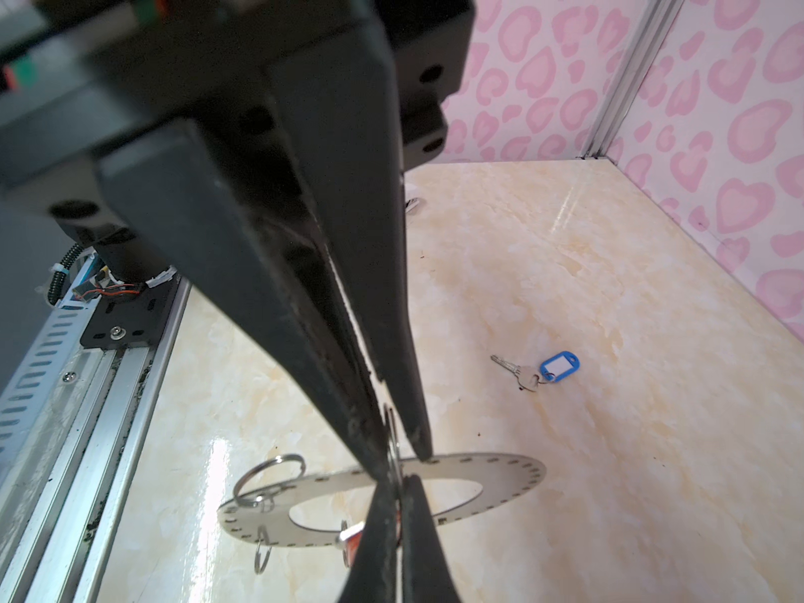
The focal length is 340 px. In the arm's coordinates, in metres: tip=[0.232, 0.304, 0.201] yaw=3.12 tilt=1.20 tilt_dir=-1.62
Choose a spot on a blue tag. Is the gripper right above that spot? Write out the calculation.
Blue tag: pixel (561, 365)
Going straight down, the gripper lands at: (392, 495)
Gap right in the image ≈ 0.188 m
Gap up in the image ≈ 0.163 m
Image right, in the arm's axes = (cos(yaw), sin(yaw)) = (cos(3.12), sin(3.12)) = (-1.000, 0.022)
Image up, in the arm's axes = (-sin(yaw), cos(yaw)) = (-0.022, -1.000)
Move = gap right × image right + gap up × image up = 0.188 × (-1.000, 0.022) + 0.163 × (-0.022, -1.000) = (-0.192, -0.159) m
New position = tip + move = (0.232, 0.304) + (-0.192, -0.159) = (0.040, 0.145) m
Length of the move = √((-0.192)² + (-0.159)²) = 0.249 m
Lined up (within 0.02 m)? 0.249 ≥ 0.02, so no
